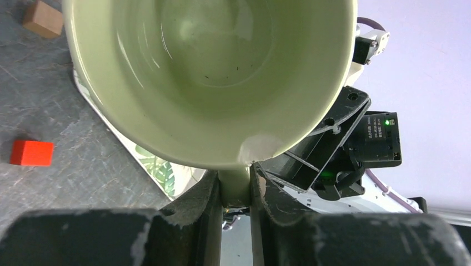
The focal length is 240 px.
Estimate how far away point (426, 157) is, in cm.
65.2
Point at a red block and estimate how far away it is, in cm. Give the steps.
Location: (31, 153)
Edge pixels: (30, 165), (33, 141)
Apparent span = sqrt((33 - 30)^2 + (165 - 141)^2) = 24 px
Physical span: about 2.5 cm
Depth = focal length * physical span / apparent span = 240 * 2.5 / 24 = 25.0 cm
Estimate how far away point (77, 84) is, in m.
0.30
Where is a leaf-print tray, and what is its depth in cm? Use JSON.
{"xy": [174, 177], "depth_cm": 44.8}
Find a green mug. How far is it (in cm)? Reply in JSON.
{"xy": [213, 75], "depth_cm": 14.0}
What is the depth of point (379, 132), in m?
0.26
